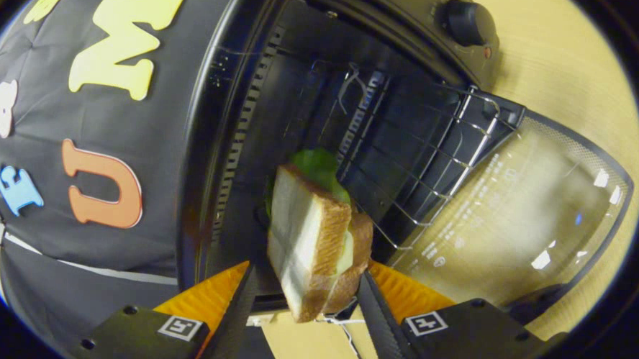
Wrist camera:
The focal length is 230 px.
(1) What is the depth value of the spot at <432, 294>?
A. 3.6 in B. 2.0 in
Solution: A
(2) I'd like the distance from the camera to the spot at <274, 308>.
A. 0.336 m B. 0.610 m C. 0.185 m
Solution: C
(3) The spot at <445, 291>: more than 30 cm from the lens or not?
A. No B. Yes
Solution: A
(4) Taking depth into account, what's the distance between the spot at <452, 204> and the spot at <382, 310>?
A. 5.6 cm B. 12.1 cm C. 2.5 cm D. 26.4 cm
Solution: B
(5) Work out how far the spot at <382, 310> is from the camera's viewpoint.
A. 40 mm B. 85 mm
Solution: B
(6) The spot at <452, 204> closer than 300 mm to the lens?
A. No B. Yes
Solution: B
